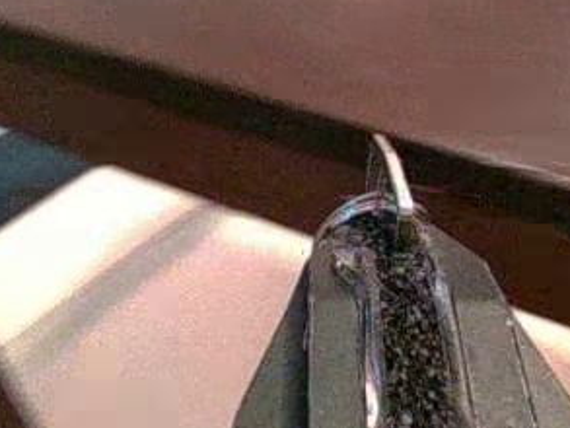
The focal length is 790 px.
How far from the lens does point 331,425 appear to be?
70mm

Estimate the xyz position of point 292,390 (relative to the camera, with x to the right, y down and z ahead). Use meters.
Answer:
(0.001, 0.017, 0.077)

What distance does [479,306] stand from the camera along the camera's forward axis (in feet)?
0.274

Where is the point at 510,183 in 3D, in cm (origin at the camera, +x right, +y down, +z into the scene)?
(5.6, -0.8, 19.5)

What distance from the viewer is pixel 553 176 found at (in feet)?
0.621

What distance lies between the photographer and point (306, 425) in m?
0.073

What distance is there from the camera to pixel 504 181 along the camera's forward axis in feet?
0.642

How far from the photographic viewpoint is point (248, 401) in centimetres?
7.8

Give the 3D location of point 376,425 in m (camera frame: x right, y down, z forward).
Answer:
(0.008, 0.018, 0.070)

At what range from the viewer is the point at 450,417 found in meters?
0.072

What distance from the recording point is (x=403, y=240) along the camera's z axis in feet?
0.304

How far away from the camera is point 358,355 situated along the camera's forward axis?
0.077m
